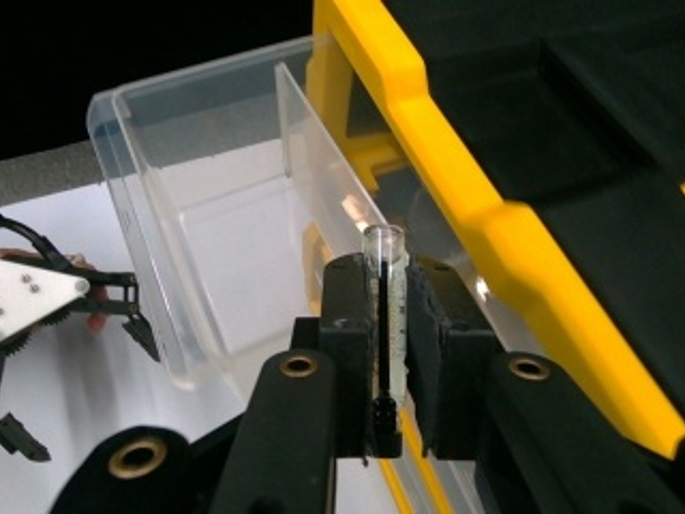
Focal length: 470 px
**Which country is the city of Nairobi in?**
Kenya

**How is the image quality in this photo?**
The photo is a bit soft and grainy, but the main objects are easy to make out.

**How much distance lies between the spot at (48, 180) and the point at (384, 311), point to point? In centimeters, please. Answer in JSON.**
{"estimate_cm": 137.3}

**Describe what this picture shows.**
A black gripper holds a small clear tube with something dark inside, above a clear plastic drawer pulled out of a yellow and black case, with part of another robotic gripper at the left.

